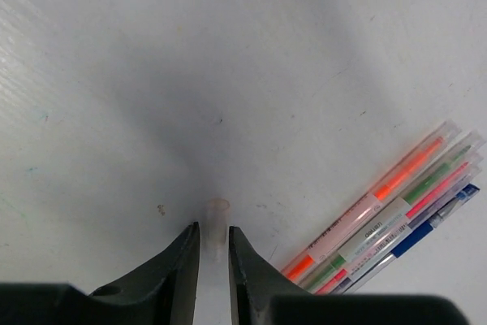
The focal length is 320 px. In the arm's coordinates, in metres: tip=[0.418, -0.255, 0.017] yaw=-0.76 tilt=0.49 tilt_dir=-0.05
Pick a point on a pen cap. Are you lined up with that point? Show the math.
Pen cap: at (410, 166)
Going straight down, the gripper lands at: (210, 225)
Offset right in the picture ≈ 0.111 m
Offset up in the picture ≈ 0.016 m
Picture right, in the arm's axes = (cos(yaw), sin(yaw)) = (cos(-0.76), sin(-0.76)) = (0.725, -0.689)
Picture up, in the arm's axes = (-sin(yaw), cos(yaw)) = (0.689, 0.725)
Move = offset right × picture right + offset up × picture up = 0.111 × (0.725, -0.689) + 0.016 × (0.689, 0.725) = (0.091, -0.065) m
New position = tip + move = (0.418, -0.255) + (0.091, -0.065) = (0.509, -0.320) m
Length of the move = √(0.091² + (-0.065)²) = 0.112 m
Lined up (within 0.02 m)? 0.112 ≥ 0.02, so no
